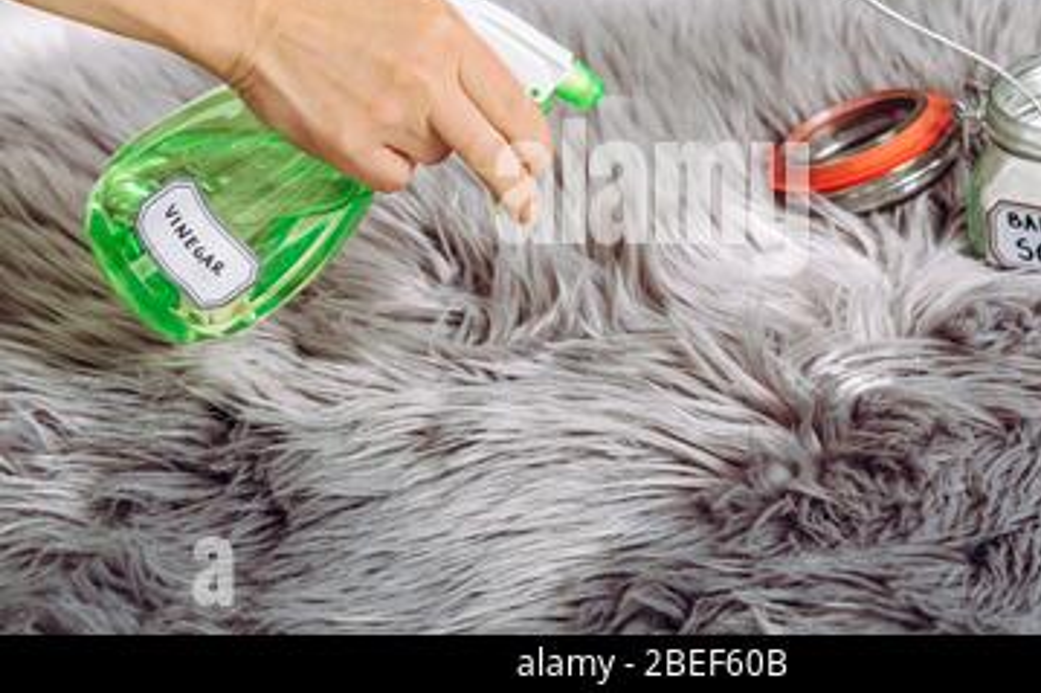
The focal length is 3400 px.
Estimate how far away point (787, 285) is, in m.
1.486
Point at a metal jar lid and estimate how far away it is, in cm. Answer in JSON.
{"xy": [871, 149], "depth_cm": 152.7}
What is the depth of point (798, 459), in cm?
139.4
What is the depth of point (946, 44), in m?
1.598
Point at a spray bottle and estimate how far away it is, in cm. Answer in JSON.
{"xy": [262, 198], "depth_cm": 147.9}
